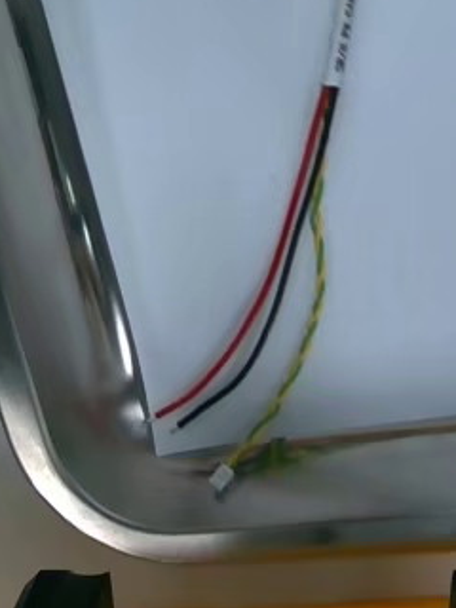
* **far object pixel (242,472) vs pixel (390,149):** pixel (242,472)
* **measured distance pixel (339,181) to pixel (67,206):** 6.8 cm
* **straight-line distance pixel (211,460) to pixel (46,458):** 4.3 cm
